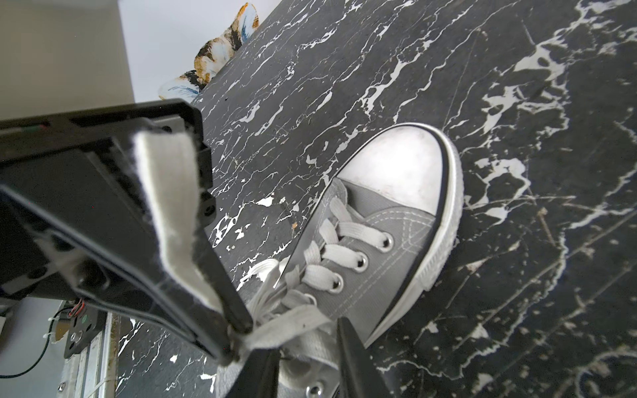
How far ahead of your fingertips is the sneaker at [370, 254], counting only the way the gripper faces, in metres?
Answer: 0.038
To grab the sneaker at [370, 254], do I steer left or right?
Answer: right
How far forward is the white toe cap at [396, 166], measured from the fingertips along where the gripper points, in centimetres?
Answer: 8.3
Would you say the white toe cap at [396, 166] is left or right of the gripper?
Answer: right
